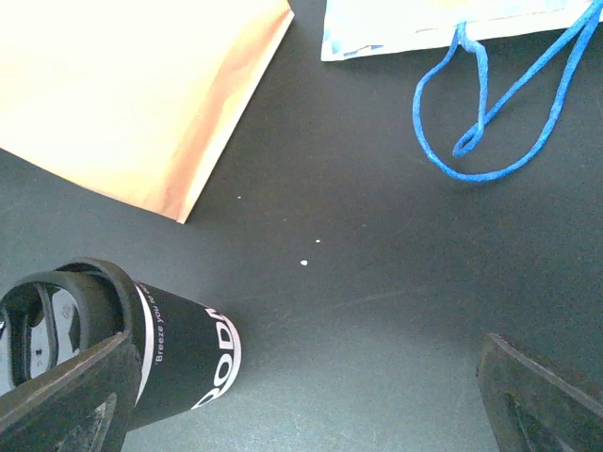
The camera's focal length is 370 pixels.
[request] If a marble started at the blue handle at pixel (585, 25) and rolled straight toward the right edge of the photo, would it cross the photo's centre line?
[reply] no
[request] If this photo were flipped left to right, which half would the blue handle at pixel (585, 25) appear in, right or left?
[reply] left
